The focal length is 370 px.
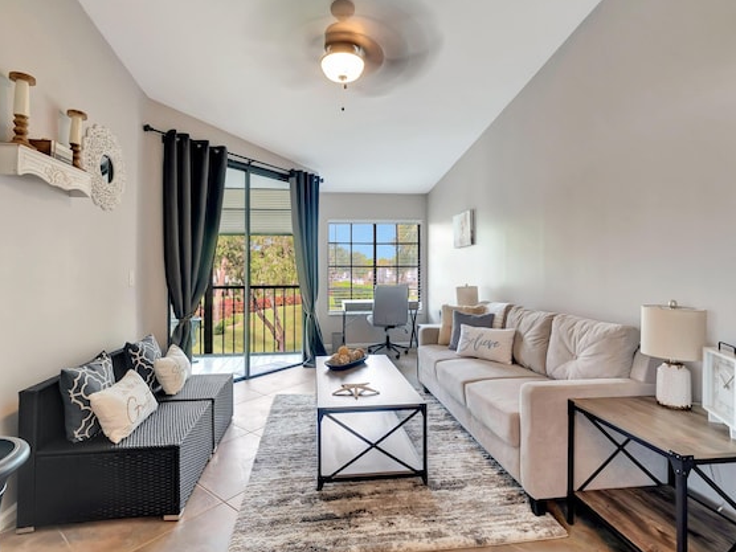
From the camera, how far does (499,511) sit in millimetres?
1903

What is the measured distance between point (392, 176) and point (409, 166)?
41 cm

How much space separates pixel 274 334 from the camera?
485cm

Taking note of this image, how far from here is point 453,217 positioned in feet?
16.6

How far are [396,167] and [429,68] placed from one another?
6.82 feet

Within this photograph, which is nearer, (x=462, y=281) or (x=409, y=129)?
(x=409, y=129)

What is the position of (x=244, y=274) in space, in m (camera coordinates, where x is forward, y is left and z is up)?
(4.16, 1.43, 0.02)

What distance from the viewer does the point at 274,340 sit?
191 inches

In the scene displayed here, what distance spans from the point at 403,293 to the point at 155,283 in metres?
3.05

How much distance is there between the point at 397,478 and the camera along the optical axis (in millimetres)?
2167

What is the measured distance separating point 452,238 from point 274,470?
12.4 feet

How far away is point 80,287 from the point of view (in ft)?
7.45

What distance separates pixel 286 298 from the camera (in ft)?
15.8

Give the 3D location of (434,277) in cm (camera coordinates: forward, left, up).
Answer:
(587, -105, -2)

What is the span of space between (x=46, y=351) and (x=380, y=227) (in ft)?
15.7

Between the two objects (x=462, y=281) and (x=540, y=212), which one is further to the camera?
(x=462, y=281)

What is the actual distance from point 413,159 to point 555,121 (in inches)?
78.5

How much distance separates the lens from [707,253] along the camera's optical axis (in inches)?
74.4

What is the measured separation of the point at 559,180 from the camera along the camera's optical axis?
3.00 metres

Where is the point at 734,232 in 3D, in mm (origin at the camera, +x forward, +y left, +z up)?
(1768, -1698, 204)

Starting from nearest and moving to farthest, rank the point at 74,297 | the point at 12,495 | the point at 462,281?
the point at 12,495 → the point at 74,297 → the point at 462,281

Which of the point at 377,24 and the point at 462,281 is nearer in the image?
the point at 377,24

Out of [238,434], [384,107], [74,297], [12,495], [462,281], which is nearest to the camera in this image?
[12,495]
